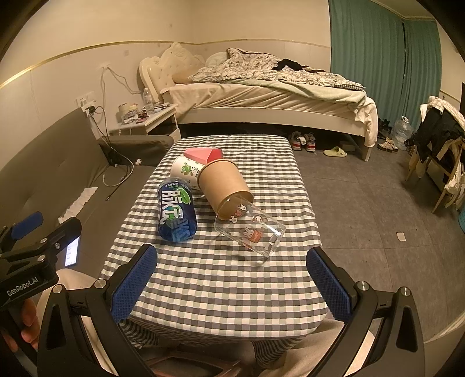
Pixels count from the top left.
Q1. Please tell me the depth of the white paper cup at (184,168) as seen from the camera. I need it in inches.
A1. roughly 14.4 inches

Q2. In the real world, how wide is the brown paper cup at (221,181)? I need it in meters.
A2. roughly 0.074 meters

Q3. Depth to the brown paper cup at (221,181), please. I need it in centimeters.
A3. roughly 30.2 centimeters

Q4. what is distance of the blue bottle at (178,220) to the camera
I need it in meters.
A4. roughly 0.264 meters

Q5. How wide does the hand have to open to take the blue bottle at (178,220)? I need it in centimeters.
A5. roughly 5.9 centimeters

